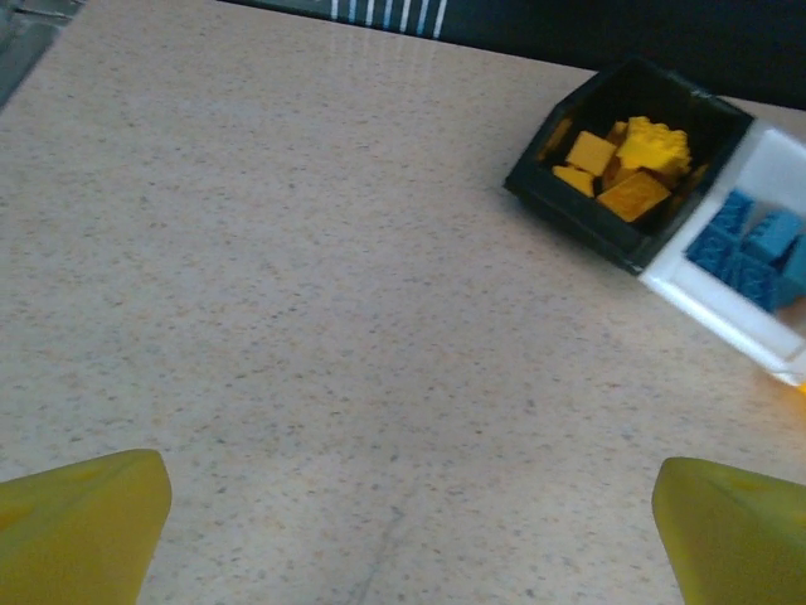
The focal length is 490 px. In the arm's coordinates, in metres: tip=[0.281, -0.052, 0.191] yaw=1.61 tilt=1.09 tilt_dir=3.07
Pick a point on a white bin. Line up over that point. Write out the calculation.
White bin: pixel (733, 314)
Where the gripper would land: (336, 577)
Gap right in the image ≈ 0.249 m
Gap up in the image ≈ 0.157 m
Image right, in the arm's axes = (cos(yaw), sin(yaw)) = (cos(1.61), sin(1.61)) = (-0.039, 0.999)
Image up, in the arm's axes = (-sin(yaw), cos(yaw)) = (-0.999, -0.039)
Move = gap right * image right + gap up * image up = 0.249 * (-0.039, 0.999) + 0.157 * (-0.999, -0.039) = (-0.167, 0.243) m
New position = tip + move = (0.281, -0.052) + (-0.167, 0.243) = (0.114, 0.191) m
Distance to move = sqrt((-0.167)^2 + 0.243^2) = 0.295 m
Lined up already (within 0.02 m)? 0.295 >= 0.02, so no
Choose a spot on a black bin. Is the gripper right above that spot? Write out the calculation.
Black bin: pixel (626, 238)
Where the gripper would land: (336, 577)
Gap right in the image ≈ 0.183 m
Gap up in the image ≈ 0.212 m
Image right, in the arm's axes = (cos(yaw), sin(yaw)) = (cos(1.61), sin(1.61)) = (-0.039, 0.999)
Image up, in the arm's axes = (-sin(yaw), cos(yaw)) = (-0.999, -0.039)
Move = gap right * image right + gap up * image up = 0.183 * (-0.039, 0.999) + 0.212 * (-0.999, -0.039) = (-0.219, 0.175) m
New position = tip + move = (0.281, -0.052) + (-0.219, 0.175) = (0.062, 0.123) m
Distance to move = sqrt((-0.219)^2 + 0.175^2) = 0.280 m
Lined up (within 0.02 m)? 0.280 >= 0.02, so no
